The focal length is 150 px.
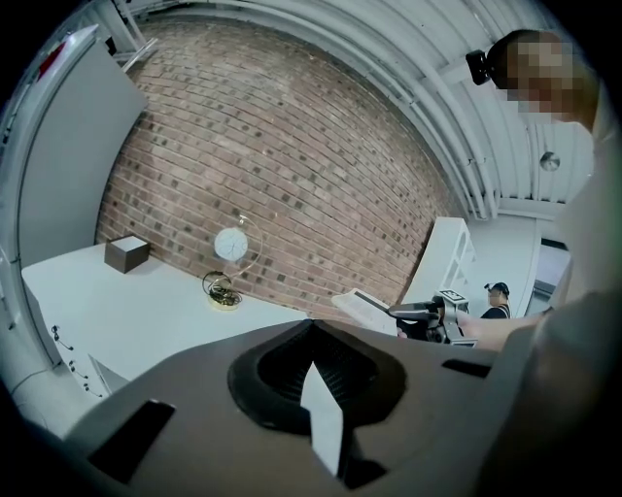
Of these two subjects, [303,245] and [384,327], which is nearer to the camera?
[384,327]

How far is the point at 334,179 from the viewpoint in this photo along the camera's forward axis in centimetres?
80.3

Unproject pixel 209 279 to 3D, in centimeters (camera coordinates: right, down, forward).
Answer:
(-54.3, 16.1, 67.8)

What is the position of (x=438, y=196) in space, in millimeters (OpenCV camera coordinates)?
(1333, -552, 1211)

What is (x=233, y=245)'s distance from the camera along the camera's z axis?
0.51 metres

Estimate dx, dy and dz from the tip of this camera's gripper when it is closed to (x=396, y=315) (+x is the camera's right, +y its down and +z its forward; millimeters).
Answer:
(164, 85, 151)

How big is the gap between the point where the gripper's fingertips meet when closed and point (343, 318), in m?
1.08

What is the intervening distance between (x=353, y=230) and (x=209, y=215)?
820 millimetres

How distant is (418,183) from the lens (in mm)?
1058

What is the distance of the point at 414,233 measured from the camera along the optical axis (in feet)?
3.74

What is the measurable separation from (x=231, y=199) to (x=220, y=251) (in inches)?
11.72

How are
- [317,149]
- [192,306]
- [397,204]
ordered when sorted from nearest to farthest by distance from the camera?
[192,306]
[317,149]
[397,204]

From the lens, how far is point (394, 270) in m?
1.13

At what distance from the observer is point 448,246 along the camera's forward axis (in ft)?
3.20

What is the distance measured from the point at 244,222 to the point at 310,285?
528 mm

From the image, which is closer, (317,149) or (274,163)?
(274,163)

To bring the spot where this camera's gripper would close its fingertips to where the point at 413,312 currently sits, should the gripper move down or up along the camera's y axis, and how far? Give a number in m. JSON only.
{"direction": "down", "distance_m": 0.073}

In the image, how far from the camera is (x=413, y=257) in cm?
120.2

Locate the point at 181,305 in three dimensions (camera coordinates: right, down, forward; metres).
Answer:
(-0.497, 0.216, 0.427)

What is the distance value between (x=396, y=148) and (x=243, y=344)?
1.37 m

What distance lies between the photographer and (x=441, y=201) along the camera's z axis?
4.093 feet

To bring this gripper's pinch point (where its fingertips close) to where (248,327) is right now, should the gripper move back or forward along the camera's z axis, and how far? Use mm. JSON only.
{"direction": "forward", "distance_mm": 430}

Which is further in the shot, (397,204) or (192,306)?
(397,204)

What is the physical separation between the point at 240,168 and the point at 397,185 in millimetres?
1070

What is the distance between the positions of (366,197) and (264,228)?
2.190 ft

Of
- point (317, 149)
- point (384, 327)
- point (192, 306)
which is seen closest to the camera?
point (384, 327)

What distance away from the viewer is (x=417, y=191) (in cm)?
106.8
